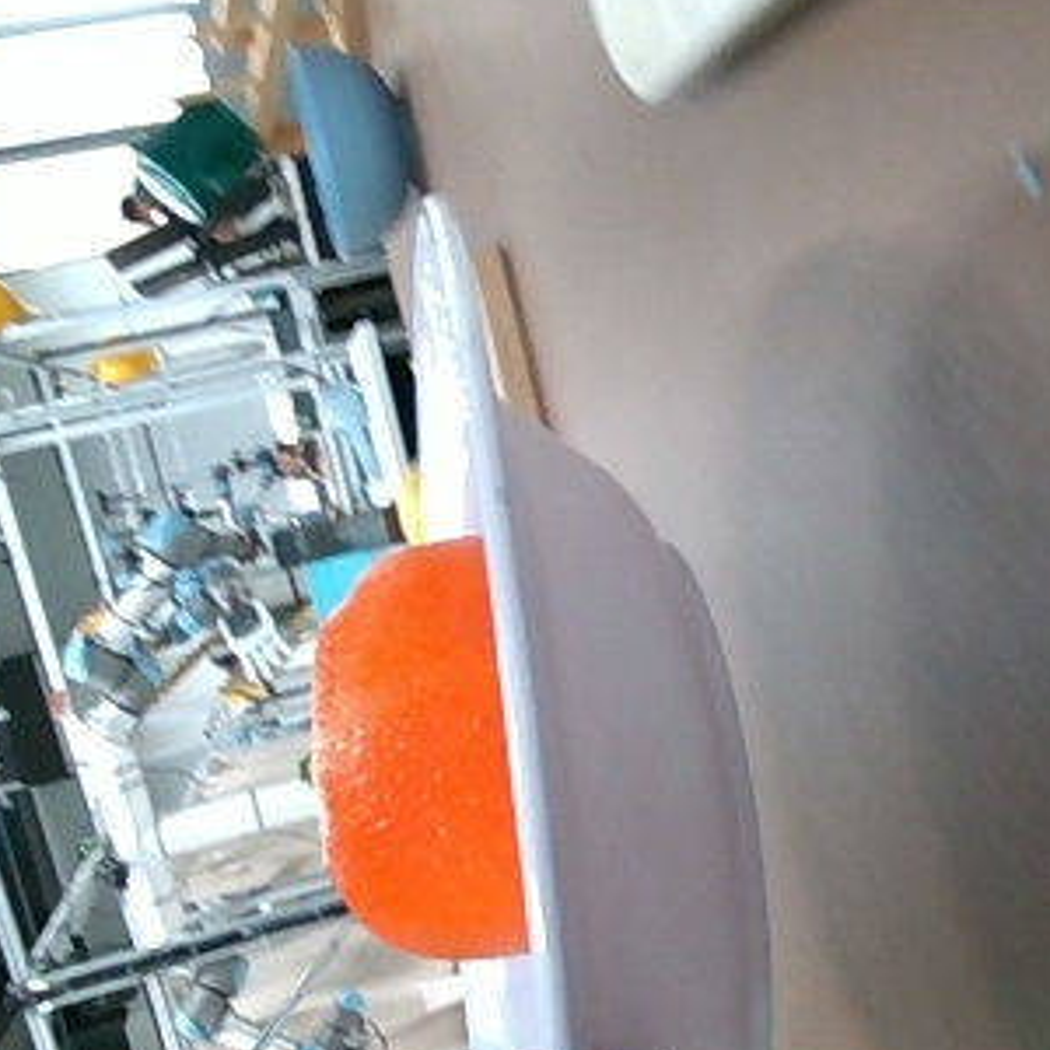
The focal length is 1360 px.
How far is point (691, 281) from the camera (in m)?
0.368
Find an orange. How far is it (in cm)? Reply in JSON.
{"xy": [411, 747], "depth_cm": 19.7}
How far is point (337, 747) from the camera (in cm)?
20.3
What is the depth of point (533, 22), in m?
0.464
